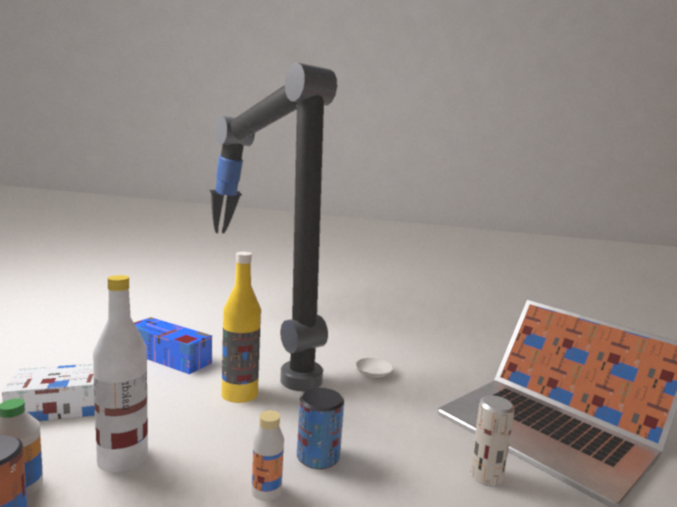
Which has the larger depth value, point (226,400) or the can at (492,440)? Point (226,400)
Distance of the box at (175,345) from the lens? 106.6 centimeters
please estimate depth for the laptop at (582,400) 98.3 centimeters
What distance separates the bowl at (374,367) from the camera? 115.4 centimeters
